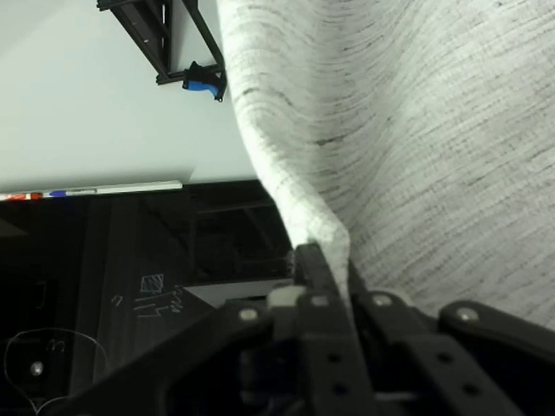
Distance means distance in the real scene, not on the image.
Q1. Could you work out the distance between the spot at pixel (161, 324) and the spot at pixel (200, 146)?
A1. about 52 centimeters

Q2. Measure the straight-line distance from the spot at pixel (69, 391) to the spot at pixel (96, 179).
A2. about 60 centimeters

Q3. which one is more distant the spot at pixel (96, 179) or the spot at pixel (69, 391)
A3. the spot at pixel (96, 179)

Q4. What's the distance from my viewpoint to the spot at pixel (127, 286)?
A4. about 134 centimeters

